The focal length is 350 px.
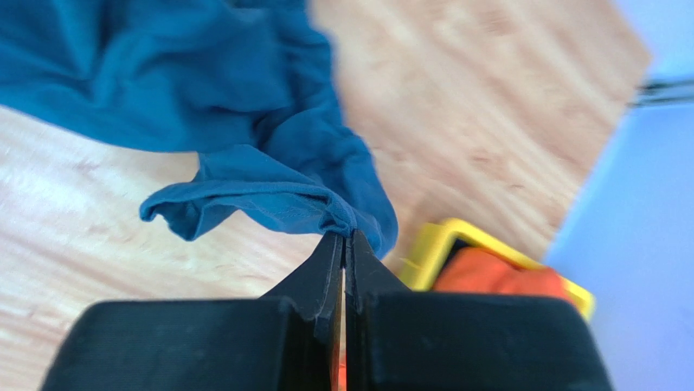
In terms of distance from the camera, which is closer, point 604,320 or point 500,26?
point 500,26

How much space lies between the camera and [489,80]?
0.410 m

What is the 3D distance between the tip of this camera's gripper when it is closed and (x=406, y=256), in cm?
27.0

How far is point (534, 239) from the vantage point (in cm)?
46.6

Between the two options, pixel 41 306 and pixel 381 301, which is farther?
pixel 41 306

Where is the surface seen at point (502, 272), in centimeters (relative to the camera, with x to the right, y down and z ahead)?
(16.3, 7.9, 35.4)

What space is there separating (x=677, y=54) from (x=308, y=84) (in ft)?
1.689

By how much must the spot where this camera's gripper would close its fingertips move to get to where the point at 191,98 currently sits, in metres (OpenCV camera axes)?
(-0.121, -0.094, 0.129)

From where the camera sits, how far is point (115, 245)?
30.5 cm

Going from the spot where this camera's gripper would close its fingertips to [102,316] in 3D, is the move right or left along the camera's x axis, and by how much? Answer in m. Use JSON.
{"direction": "left", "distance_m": 0.023}

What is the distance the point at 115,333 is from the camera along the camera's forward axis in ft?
0.106

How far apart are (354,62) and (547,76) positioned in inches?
10.29

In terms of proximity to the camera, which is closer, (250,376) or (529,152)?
(250,376)

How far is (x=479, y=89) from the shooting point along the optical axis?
0.407 meters

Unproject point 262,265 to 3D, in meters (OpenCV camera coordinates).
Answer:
(-0.081, 0.072, 0.351)

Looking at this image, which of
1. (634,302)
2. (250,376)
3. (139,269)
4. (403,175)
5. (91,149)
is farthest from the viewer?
(634,302)

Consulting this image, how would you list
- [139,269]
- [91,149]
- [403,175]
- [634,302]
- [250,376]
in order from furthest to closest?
[634,302], [403,175], [139,269], [91,149], [250,376]

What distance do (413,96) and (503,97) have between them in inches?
4.86

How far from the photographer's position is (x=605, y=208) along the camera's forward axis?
51.3 cm

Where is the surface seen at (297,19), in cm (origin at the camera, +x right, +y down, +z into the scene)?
(-4.2, -16.2, 32.3)

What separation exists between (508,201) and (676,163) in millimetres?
246

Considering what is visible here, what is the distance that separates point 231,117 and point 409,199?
0.209 meters

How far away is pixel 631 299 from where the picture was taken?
428mm

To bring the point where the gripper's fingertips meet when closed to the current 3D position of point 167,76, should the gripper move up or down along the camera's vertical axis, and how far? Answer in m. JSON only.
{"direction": "up", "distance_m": 0.108}

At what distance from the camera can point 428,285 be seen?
344mm

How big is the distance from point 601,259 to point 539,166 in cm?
16.6

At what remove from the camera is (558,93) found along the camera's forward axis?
44.7cm
